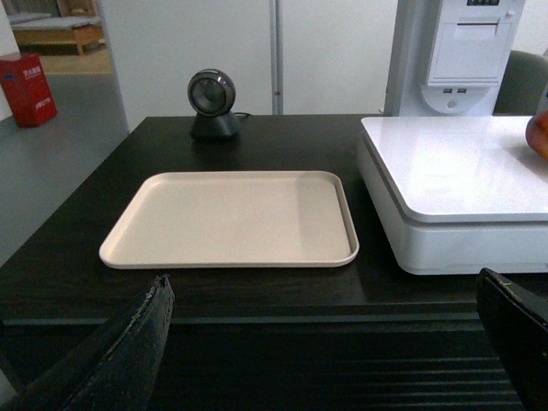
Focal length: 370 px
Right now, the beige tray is 42 centimetres from the gripper tips.
